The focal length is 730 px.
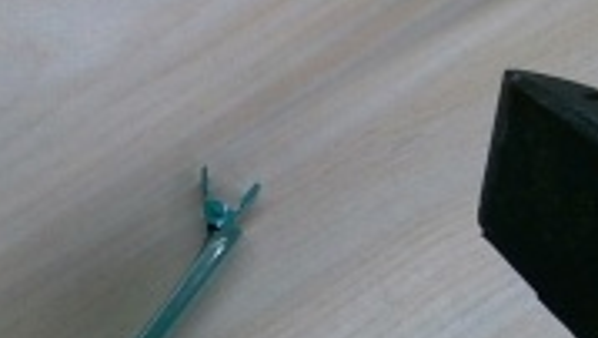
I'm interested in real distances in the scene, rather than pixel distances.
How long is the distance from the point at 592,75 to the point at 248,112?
9.1cm

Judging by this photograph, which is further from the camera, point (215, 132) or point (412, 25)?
point (412, 25)

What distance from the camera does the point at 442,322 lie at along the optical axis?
0.169 meters

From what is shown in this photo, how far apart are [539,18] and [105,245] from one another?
124 mm

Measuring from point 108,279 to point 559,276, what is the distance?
0.086 m

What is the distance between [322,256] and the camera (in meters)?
0.163

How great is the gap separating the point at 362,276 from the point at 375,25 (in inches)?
2.36

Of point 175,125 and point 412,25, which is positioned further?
point 412,25

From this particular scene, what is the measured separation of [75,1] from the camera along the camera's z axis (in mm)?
156

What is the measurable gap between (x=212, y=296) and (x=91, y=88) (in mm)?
51

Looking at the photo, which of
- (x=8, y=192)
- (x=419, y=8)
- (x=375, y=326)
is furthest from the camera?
(x=419, y=8)

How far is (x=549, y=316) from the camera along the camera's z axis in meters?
0.178

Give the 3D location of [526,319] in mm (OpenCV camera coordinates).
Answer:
(49, 33, 176)

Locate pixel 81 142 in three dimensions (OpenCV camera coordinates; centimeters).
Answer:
(-4.6, -0.6, 15.0)

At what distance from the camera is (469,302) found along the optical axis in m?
0.172

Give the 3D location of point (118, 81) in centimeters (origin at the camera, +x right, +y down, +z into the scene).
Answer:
(-4.0, -1.9, 15.5)

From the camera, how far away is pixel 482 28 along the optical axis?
0.190 metres

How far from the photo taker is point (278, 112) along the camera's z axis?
0.547 ft

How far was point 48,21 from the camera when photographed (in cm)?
15.3

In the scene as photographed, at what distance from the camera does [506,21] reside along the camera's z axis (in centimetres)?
19.3

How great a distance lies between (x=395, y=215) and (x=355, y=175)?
1.3cm

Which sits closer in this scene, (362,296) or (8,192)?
(8,192)

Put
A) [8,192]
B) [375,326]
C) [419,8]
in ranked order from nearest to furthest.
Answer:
1. [8,192]
2. [375,326]
3. [419,8]
